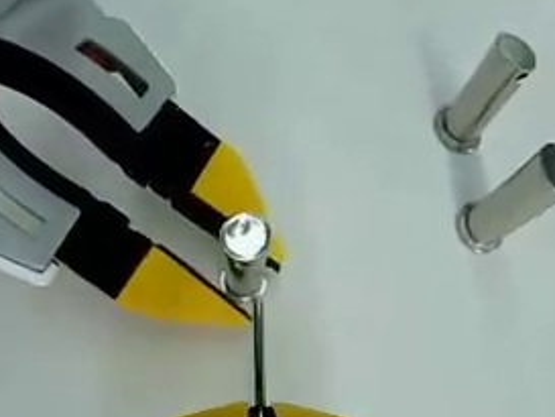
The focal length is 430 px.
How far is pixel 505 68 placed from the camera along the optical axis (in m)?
0.149

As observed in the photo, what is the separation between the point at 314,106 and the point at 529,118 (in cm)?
12.8

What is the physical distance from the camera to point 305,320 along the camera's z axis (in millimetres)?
165

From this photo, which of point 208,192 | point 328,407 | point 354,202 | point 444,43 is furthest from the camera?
point 444,43

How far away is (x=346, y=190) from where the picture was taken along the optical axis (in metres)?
0.187

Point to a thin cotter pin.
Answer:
[259,365]

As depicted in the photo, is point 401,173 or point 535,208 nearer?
point 535,208

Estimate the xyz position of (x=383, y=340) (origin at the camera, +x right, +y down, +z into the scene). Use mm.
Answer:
(43, 52, 164)

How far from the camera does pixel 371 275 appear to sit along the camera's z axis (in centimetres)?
17.3

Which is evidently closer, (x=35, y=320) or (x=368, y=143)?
(x=35, y=320)

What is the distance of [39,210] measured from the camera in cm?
10.5

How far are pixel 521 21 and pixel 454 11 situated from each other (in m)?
0.059

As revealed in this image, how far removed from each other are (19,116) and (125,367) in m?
0.136

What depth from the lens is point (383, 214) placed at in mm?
184

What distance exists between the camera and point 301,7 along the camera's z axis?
0.228 metres

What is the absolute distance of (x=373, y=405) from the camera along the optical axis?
0.505 ft

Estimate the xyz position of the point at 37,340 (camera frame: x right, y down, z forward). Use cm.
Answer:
(-9.7, 5.4, 15.1)

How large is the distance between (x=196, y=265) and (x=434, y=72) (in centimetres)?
16.1
